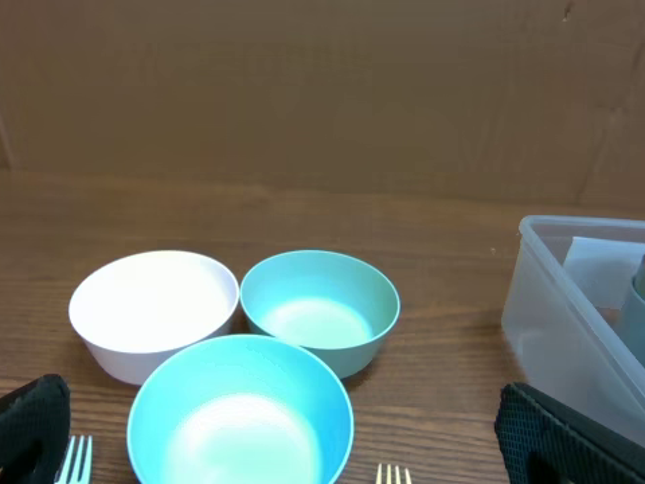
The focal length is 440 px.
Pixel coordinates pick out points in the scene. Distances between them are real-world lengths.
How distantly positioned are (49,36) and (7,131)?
155 millimetres

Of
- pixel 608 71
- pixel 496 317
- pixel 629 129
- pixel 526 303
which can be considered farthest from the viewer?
pixel 629 129

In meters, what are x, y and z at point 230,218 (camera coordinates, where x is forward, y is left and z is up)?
(0.527, 0.113, 0.029)

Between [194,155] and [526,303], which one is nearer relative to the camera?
[526,303]

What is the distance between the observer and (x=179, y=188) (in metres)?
0.590

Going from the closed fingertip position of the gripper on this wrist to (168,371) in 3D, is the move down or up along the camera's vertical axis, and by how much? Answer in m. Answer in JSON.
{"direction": "down", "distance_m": 0.043}

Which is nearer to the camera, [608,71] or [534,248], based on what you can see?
[534,248]

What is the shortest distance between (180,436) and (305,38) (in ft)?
1.493

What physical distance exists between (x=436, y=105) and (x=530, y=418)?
0.532 meters

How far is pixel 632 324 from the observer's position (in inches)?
11.81

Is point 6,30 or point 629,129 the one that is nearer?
point 6,30

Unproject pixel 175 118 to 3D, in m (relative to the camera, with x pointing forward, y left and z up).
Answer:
(0.571, 0.198, 0.165)

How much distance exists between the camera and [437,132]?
1.917 feet

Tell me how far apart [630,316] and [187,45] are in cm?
52.1

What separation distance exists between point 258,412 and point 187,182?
1.354 feet

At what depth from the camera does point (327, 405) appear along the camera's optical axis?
10.21 inches

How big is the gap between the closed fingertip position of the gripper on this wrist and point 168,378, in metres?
0.185

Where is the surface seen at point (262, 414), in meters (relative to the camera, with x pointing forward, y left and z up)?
(0.279, 0.039, -0.111)

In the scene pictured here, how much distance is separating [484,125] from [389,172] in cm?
13.3

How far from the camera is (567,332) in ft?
0.923

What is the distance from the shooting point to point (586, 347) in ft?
0.856

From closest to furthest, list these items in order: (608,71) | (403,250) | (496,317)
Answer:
1. (496,317)
2. (403,250)
3. (608,71)

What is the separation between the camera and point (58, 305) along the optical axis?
35.9 cm

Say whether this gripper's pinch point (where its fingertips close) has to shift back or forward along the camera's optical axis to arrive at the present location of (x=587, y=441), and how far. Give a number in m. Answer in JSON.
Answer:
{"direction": "back", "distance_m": 0.023}

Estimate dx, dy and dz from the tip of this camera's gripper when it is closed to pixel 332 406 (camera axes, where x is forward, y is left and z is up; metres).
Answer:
(0.161, -0.014, -0.062)

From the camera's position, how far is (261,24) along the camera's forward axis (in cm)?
51.5

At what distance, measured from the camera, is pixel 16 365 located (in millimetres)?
300
